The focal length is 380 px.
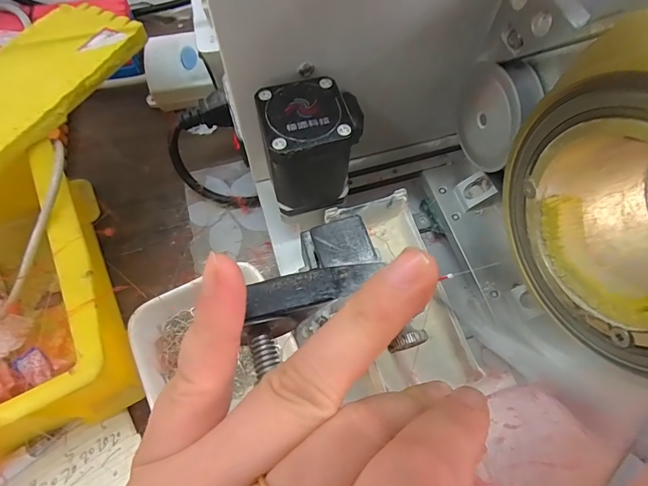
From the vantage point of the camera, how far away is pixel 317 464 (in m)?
0.083

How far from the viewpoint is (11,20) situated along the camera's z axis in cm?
33.7

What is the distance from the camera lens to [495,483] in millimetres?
212

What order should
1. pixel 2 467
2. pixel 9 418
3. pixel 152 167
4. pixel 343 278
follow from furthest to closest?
pixel 152 167 > pixel 2 467 > pixel 9 418 > pixel 343 278

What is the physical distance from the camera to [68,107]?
0.223m

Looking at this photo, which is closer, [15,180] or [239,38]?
[239,38]

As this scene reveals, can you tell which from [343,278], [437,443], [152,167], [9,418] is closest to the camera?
[437,443]

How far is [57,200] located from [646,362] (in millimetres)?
255

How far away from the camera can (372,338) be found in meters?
0.095

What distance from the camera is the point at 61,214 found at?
19.7 cm

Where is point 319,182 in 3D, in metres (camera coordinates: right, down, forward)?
(-0.002, -0.032, 0.205)

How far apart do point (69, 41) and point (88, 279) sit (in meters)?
0.161

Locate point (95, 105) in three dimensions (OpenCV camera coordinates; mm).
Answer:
(-193, -116, 324)

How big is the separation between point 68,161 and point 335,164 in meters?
0.236

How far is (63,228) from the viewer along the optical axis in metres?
0.195

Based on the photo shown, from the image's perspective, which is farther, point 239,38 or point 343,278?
point 239,38

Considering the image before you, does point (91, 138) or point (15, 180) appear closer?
point (15, 180)

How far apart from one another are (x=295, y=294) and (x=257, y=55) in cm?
12.4

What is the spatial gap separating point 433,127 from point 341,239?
172 mm

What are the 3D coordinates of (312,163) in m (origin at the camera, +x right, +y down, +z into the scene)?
(-0.006, -0.039, 0.186)

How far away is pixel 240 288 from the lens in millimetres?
95

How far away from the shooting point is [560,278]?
0.464 ft

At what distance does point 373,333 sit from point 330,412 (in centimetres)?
2.1
